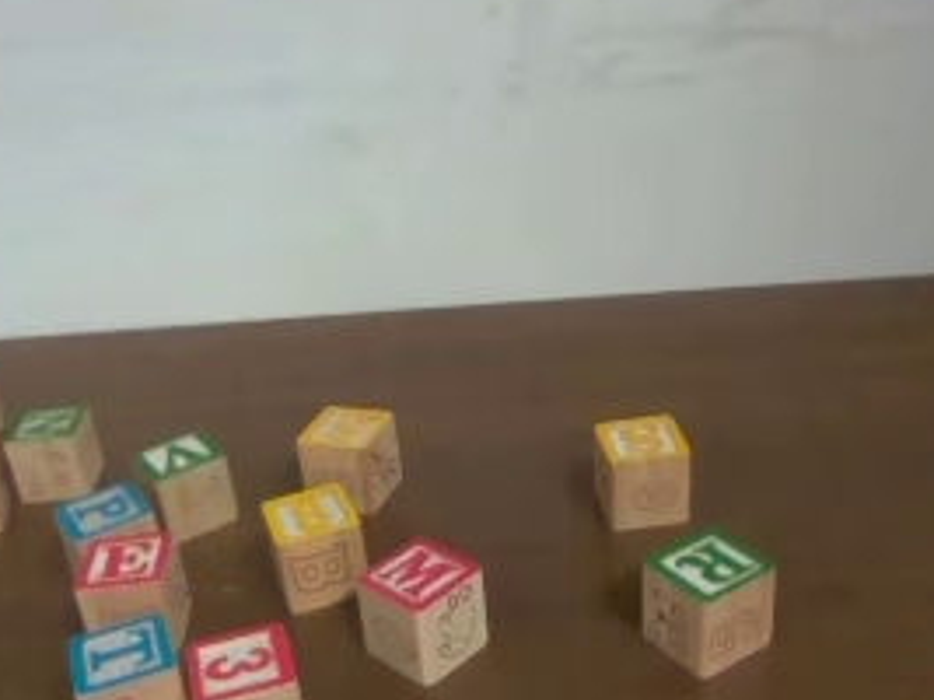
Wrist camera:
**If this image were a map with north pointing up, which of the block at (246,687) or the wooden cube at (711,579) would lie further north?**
The wooden cube.

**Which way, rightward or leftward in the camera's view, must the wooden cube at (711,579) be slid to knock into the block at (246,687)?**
Leftward.

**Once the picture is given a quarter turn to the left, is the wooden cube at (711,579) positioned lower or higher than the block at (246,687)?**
Higher.

